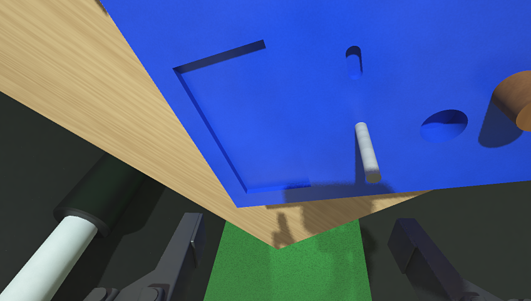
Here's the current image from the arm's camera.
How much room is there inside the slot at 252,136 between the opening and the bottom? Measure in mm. 4
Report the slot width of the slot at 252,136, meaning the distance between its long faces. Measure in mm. 51
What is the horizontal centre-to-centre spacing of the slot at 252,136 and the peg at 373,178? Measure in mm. 64
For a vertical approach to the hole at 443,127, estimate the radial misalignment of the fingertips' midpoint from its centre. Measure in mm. 76
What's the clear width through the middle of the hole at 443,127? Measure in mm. 22
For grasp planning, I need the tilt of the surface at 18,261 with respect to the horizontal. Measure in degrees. 90
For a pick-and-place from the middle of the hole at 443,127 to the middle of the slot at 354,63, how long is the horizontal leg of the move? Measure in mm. 63
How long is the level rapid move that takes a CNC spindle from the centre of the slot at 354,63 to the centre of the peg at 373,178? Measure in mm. 38
